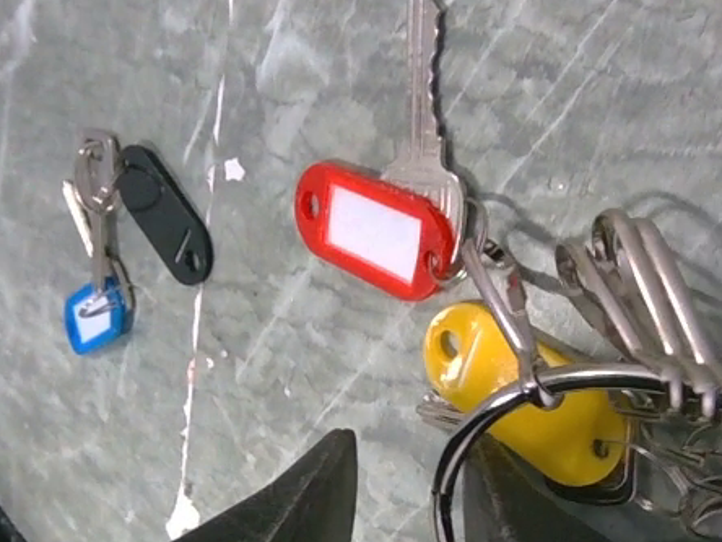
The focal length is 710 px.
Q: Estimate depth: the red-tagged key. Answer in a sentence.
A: The depth is 6.0in.
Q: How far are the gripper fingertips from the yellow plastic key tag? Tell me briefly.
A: Close to 1.3in.
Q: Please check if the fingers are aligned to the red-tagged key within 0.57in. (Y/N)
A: N.
